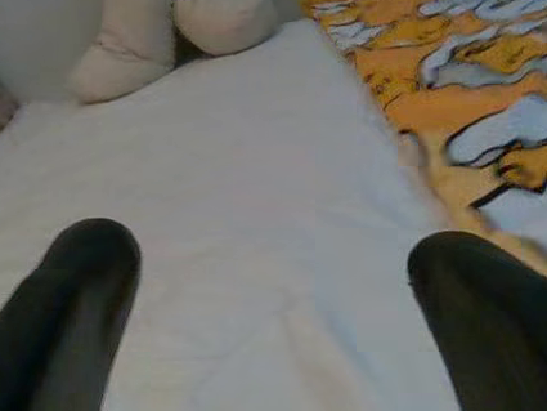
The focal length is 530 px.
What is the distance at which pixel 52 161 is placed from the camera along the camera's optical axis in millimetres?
820

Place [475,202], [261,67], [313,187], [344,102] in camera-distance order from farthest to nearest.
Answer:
1. [261,67]
2. [344,102]
3. [313,187]
4. [475,202]

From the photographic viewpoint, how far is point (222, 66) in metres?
0.998

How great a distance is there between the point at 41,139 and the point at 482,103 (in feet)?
2.540

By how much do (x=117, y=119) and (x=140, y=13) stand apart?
25.7 cm

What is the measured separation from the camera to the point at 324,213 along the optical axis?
17.86 inches

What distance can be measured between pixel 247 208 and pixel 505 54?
33.4 cm

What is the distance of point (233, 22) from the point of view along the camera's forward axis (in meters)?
1.013

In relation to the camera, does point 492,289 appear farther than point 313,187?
No

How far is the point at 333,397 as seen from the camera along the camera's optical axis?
287 millimetres

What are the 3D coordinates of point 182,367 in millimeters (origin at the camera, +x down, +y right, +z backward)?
(107, -60, -341)

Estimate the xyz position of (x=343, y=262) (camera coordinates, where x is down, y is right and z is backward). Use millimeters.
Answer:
(42, 50, -387)

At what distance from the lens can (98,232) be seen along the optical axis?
97 mm

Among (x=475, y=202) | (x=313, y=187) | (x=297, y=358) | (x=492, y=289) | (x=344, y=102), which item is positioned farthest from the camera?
(x=344, y=102)

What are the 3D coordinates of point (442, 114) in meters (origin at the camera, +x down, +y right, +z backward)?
(-0.086, 0.159, -0.510)

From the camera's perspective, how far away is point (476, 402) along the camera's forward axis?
0.276ft

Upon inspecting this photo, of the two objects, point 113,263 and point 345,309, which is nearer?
point 113,263

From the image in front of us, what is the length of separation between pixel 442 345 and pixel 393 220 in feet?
1.059

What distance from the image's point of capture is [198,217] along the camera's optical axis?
1.695 ft

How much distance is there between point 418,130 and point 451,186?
104 millimetres

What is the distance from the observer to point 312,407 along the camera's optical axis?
0.285 meters

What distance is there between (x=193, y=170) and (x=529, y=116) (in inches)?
13.86

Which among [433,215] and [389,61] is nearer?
[433,215]
